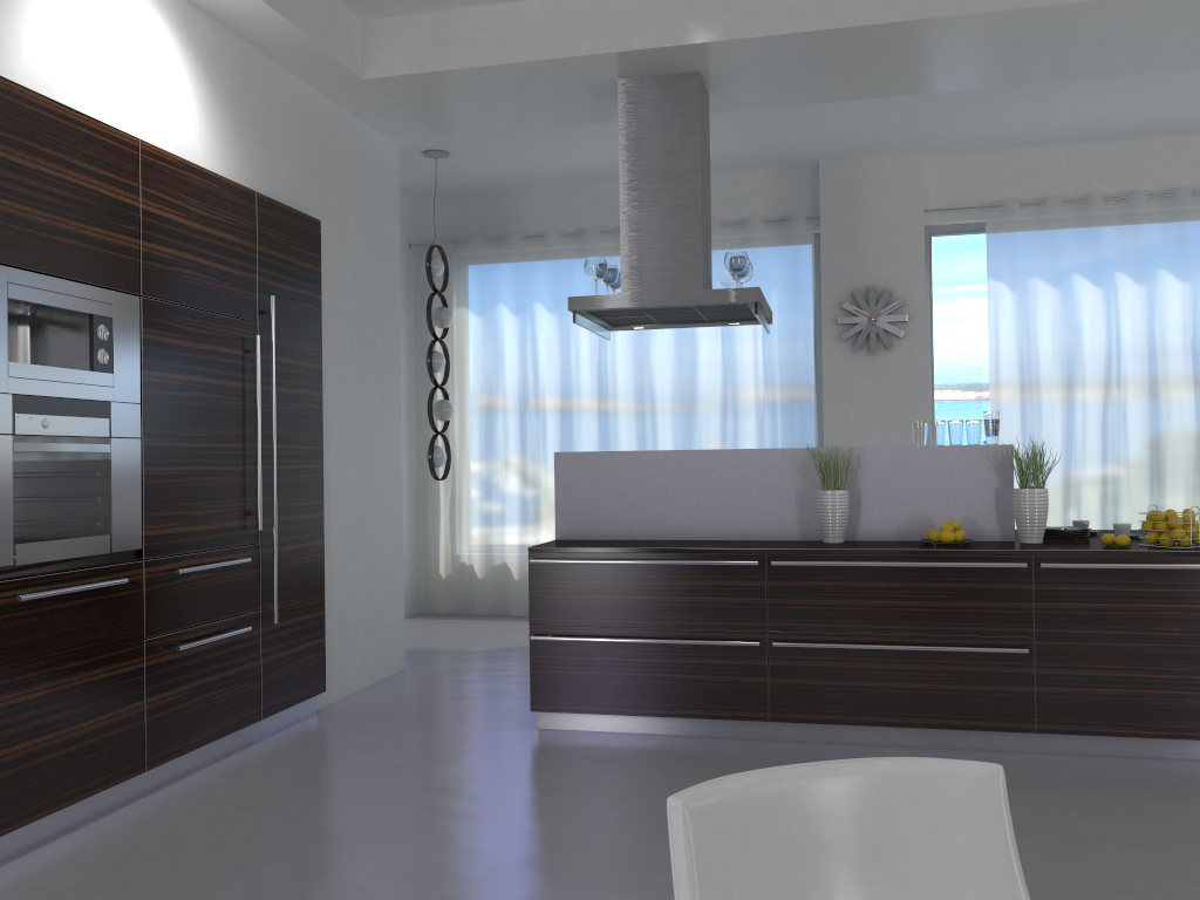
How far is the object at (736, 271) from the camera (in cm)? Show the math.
Endpoints: (738, 251), (738, 287)
Physical span ≈ 18.3 cm
Span in the image = 287 - 251 = 36 px
Focal length ≈ 1040 px
Depth = focal length × physical span / span in the image = 1040 × 18.3 / 36 = 528.7 cm
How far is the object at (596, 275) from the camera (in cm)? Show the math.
Endpoints: (597, 257), (593, 293)
Physical span ≈ 19.3 cm
Span in the image = √((597 - 593)² + (293 - 257)²) = 36 px
Depth = focal length × physical span / span in the image = 1040 × 19.3 / 36 = 557.6 cm
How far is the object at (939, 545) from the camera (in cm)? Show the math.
Endpoints: (920, 543), (974, 543)
Physical span ≈ 24.0 cm
Span in the image = 974 - 920 = 54 px
Depth = focal length × physical span / span in the image = 1040 × 24.0 / 54 = 462.2 cm
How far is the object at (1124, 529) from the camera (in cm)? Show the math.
Endpoints: (1102, 528), (1146, 529)
Physical span ≈ 20.7 cm
Span in the image = √((1146 - 1102)² + (529 - 528)²) = 44 px
Depth = focal length × physical span / span in the image = 1040 × 20.7 / 44 = 489.3 cm
